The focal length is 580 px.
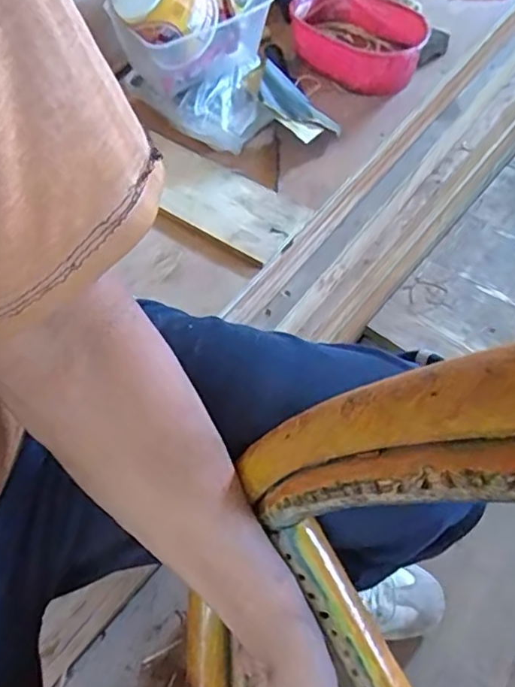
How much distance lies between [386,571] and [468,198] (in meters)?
0.834

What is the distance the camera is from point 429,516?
332mm

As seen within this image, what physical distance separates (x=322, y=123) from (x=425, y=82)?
18.0cm

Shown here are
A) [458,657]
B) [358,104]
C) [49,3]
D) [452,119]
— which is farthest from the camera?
[452,119]

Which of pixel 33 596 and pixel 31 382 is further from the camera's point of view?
pixel 33 596

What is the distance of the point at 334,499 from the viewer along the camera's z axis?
26.9 centimetres

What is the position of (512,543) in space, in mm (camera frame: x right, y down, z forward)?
(317, 250, 720)

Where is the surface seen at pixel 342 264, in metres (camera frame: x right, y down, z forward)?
(0.106, -0.098, 0.729)

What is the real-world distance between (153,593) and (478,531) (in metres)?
0.411

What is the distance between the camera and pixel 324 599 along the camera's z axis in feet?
1.093

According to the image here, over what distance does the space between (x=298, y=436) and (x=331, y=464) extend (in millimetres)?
21

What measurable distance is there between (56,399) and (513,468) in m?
0.198

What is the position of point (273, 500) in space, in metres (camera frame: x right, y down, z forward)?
(0.008, 0.087, 0.317)

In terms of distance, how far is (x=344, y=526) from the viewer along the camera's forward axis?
1.222 feet

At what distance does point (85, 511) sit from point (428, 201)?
654 millimetres

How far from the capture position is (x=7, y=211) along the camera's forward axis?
0.210m

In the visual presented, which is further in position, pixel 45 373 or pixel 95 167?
pixel 45 373

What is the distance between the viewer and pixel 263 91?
67.4 cm

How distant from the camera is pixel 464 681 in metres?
0.653

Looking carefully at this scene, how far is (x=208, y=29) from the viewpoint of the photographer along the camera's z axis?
25.36 inches

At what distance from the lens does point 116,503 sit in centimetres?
29.9

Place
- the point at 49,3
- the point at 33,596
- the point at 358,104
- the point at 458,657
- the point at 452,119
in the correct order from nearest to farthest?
the point at 49,3
the point at 33,596
the point at 458,657
the point at 358,104
the point at 452,119

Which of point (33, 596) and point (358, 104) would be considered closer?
point (33, 596)
